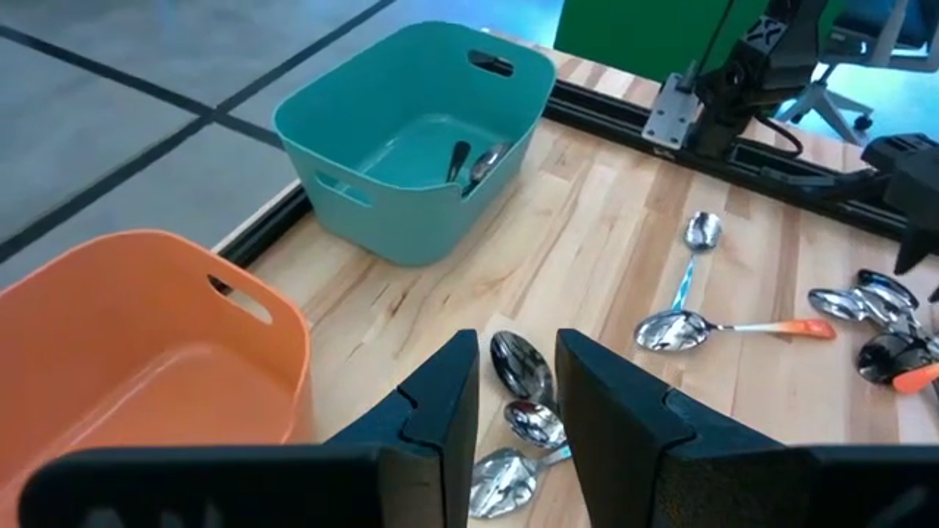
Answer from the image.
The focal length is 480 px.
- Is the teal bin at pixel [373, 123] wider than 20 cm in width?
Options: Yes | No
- Yes
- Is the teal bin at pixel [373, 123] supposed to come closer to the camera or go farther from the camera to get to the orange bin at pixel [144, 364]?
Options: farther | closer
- closer
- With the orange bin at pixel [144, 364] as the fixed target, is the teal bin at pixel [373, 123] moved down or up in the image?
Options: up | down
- down
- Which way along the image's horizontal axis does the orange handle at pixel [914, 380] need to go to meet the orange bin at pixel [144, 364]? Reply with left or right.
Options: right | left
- left
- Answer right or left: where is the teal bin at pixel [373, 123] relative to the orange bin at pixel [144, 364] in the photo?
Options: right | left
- right
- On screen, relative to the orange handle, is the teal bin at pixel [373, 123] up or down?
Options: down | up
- up
